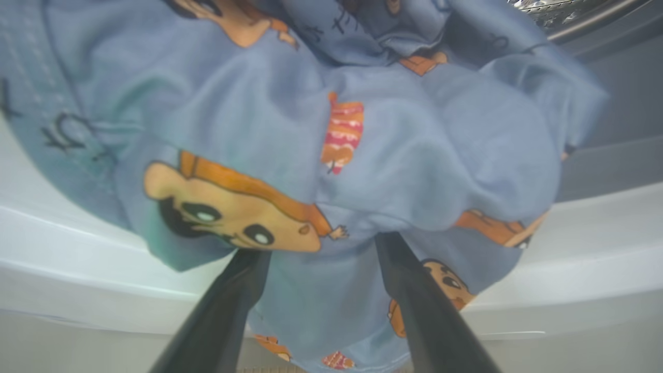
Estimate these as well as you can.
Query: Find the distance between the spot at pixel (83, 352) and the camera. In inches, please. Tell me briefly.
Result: The spot at pixel (83, 352) has a depth from the camera of 11.4 in.
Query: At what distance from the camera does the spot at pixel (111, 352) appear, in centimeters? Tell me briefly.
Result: The spot at pixel (111, 352) sits 29.4 cm from the camera.
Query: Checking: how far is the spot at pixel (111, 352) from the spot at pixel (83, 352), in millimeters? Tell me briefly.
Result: Going straight from the spot at pixel (111, 352) to the spot at pixel (83, 352) covers 36 mm.
